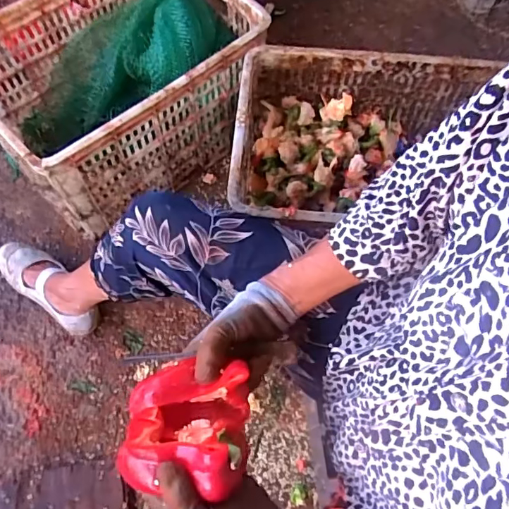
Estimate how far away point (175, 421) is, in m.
0.402
